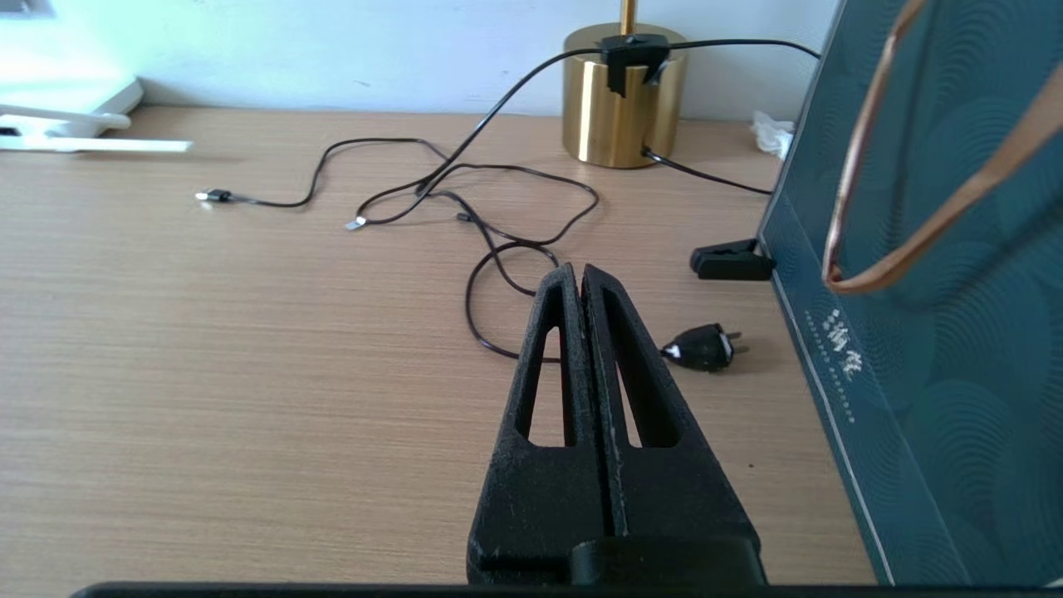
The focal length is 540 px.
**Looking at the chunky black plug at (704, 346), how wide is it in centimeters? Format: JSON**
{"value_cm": 4}

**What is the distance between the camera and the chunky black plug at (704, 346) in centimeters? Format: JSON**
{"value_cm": 36}

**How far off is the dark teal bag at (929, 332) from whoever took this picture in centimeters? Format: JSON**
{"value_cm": 25}

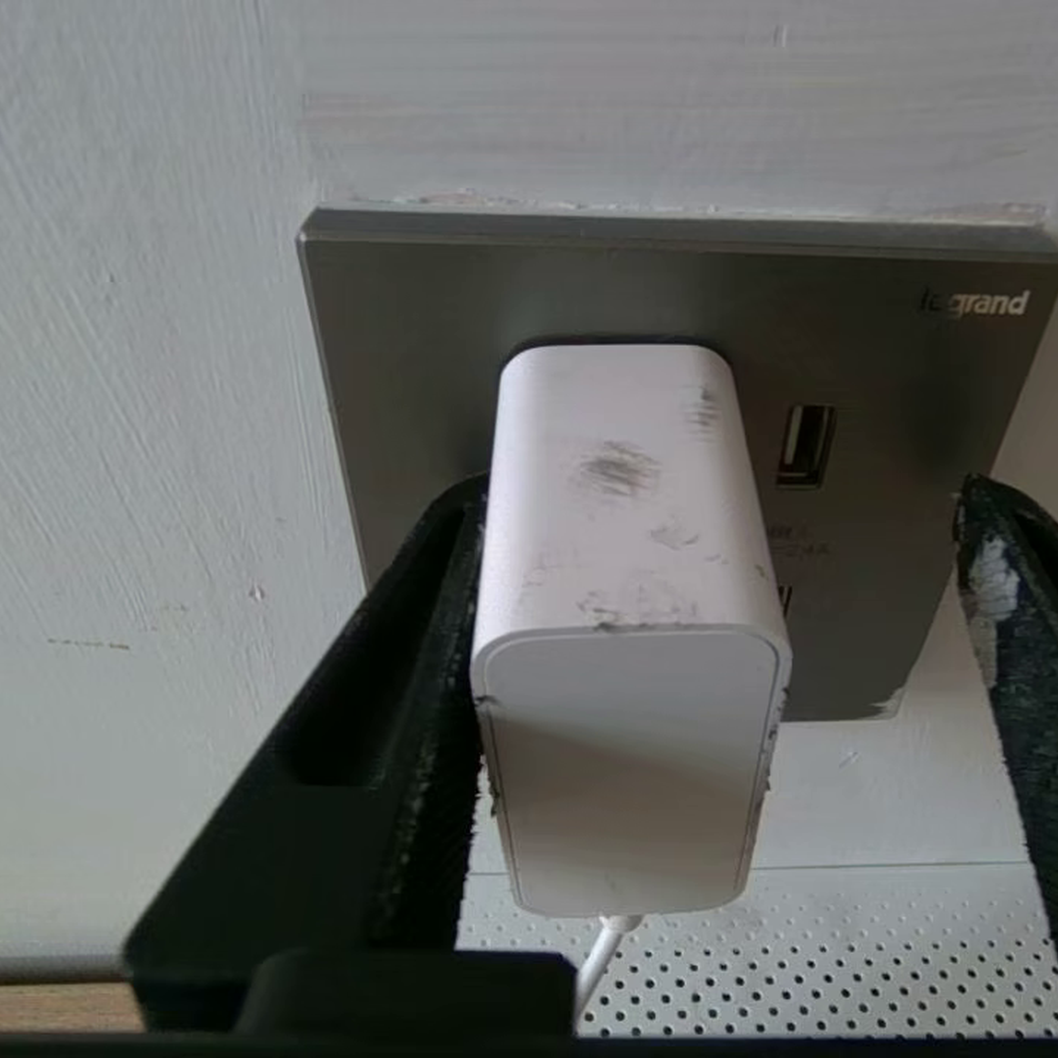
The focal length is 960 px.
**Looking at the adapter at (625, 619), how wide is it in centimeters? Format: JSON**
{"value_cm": 3}

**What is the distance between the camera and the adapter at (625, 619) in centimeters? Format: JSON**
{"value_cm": 8}

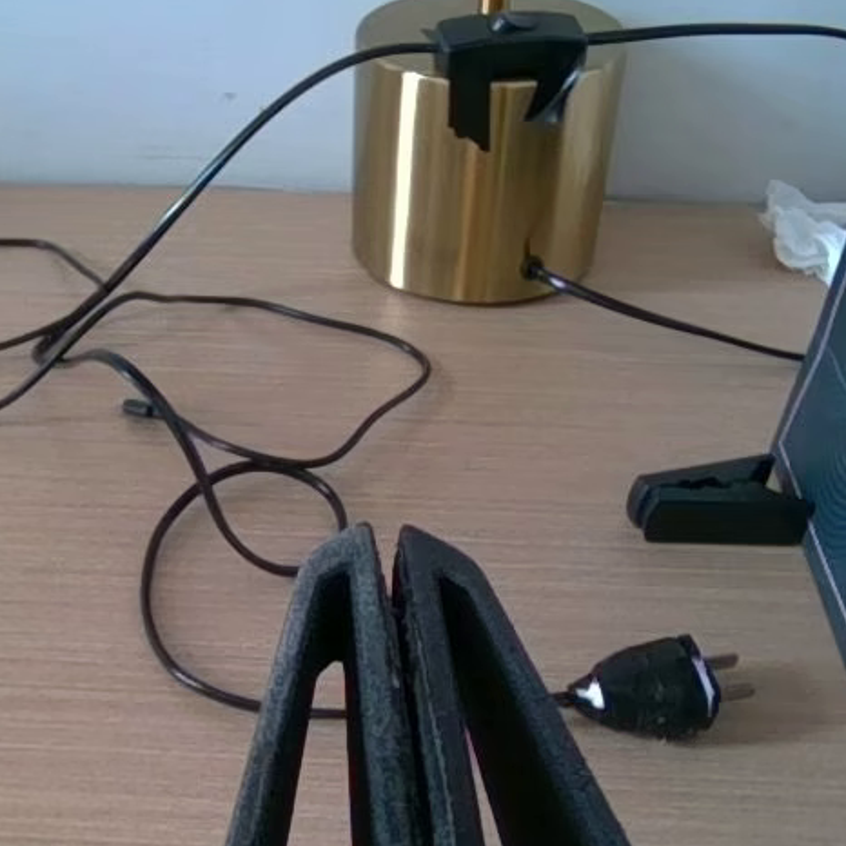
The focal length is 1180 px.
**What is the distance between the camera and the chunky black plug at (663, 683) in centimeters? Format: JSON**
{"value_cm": 36}

